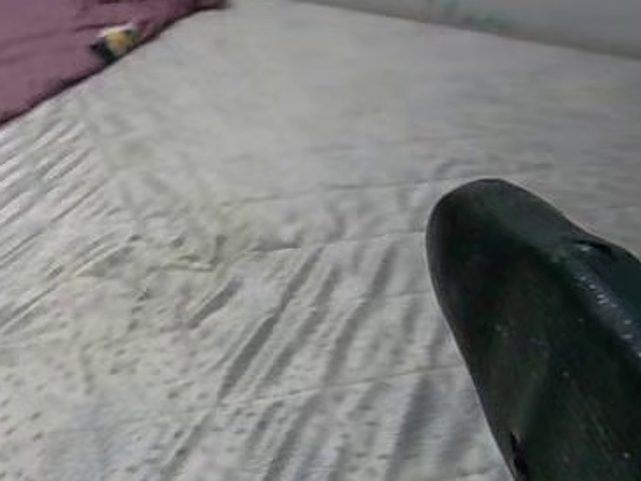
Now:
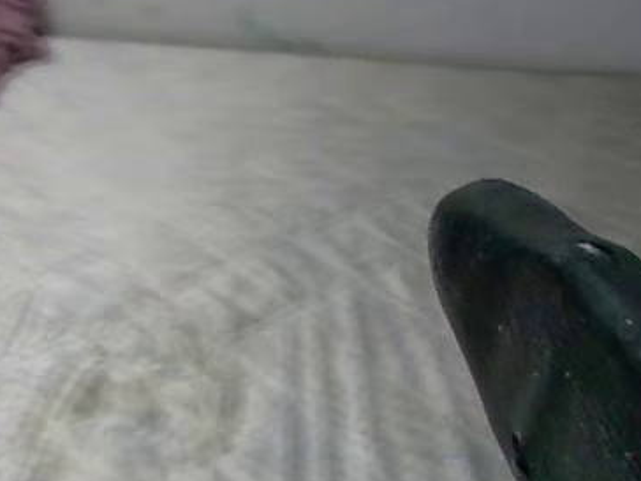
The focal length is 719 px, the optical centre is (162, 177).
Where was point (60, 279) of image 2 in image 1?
[134, 178]
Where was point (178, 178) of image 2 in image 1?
[284, 121]
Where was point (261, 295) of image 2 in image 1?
[304, 226]
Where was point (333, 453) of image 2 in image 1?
[286, 356]
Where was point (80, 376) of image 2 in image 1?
[108, 248]
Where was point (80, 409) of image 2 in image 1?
[93, 269]
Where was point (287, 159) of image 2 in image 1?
[404, 122]
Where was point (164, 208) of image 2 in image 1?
[256, 142]
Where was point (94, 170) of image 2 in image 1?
[212, 102]
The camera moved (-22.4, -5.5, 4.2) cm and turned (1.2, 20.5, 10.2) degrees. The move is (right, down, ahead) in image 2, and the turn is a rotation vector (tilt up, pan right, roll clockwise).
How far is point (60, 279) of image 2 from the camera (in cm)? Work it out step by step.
Match in image 1: (134, 178)
Lens distortion: small
Corrected for the turn = (134, 178) rotated by (-1.2, -20.5, -10.2) degrees = (-136, 224)
Disparity in x = -136 - 60 = -196 px
Pixels from centre = -136 - 162 = -298 px
Depth = (focal length * move right - pixels from centre * move ahead) / disparity = (719 * (-22.4) - (-298) * 4.2) / (-196) = (-16105.6 - (-1251.6)) / (-196) = -14854 / (-196) = 75.8 cm
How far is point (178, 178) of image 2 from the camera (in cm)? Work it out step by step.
Match in image 1: (284, 121)
Lens distortion: small
Corrected for the turn = (284, 121) rotated by (-1.2, -20.5, -10.2) degrees = (15, 138)
Disparity in x = 15 - 178 = -163 px
Pixels from centre = 15 - 162 = -147 px
Depth = (focal length * move right - pixels from centre * move ahead) / disparity = (719 * (-22.4) - (-147) * 4.2) / (-163) = (-16105.6 - (-617.4)) / (-163) = -15488.2 / (-163) = 95.0 cm
